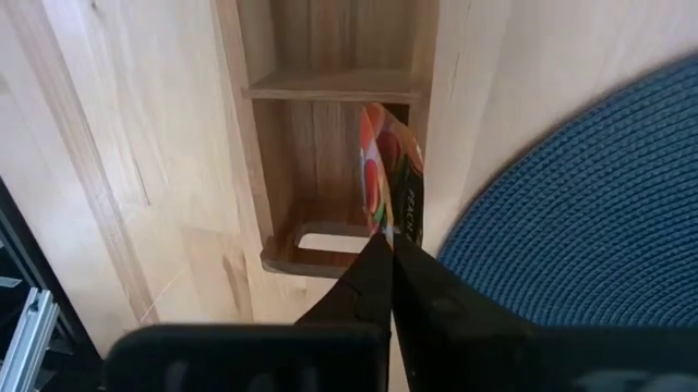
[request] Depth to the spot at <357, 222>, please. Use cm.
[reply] 21.0
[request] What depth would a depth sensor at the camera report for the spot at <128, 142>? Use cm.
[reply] 22.3
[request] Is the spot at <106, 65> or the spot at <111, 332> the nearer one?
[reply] spot at <106, 65>
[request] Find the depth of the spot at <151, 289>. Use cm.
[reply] 30.2
